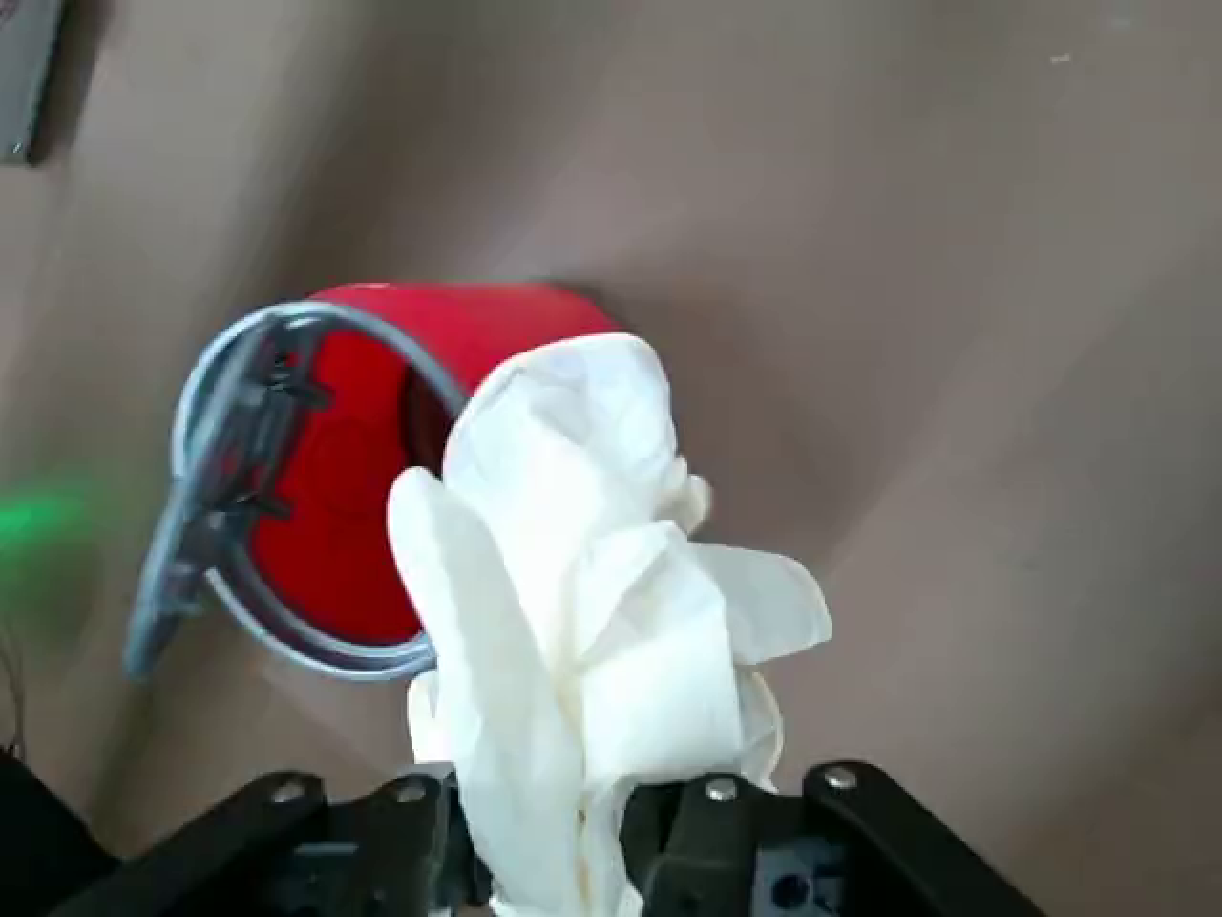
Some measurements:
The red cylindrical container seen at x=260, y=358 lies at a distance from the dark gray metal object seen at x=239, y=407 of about 2.3 centimetres.
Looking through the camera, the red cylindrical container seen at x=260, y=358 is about 30.5 centimetres away.
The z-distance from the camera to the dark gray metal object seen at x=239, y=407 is 30.8 centimetres.
